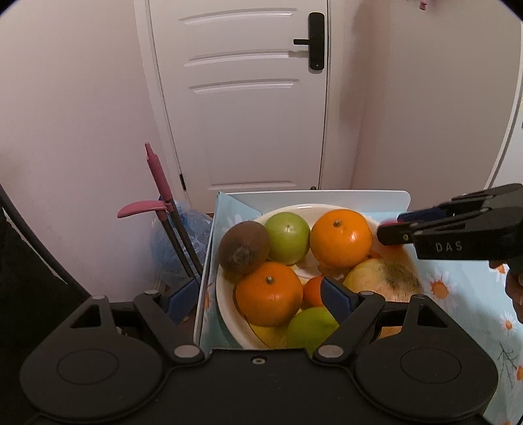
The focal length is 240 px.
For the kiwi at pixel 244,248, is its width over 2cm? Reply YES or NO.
YES
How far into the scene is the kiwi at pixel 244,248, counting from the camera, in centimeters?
Maybe 18.8cm.
